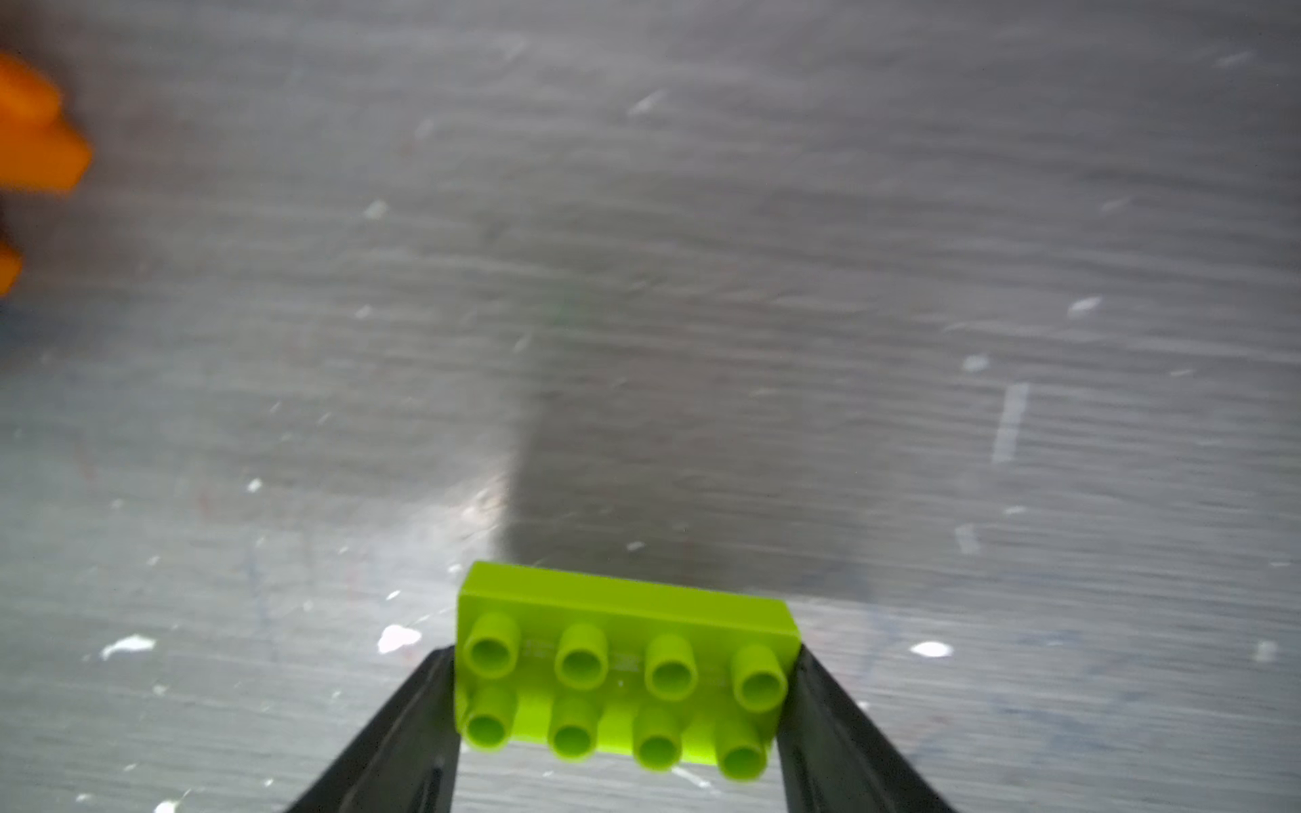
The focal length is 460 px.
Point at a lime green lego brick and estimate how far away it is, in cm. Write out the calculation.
Location: (644, 670)
Opposite edges: (457, 652), (786, 692)
Apparent size = √((786 − 457)² + (692 − 652)²) = 331 px
True size ≈ 5.7 cm
Depth = focal length × true size ÷ apparent size = 460 × 5.7 ÷ 331 = 7.9 cm
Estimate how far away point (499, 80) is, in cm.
8.1
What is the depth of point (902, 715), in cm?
11.6
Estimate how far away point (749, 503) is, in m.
0.102
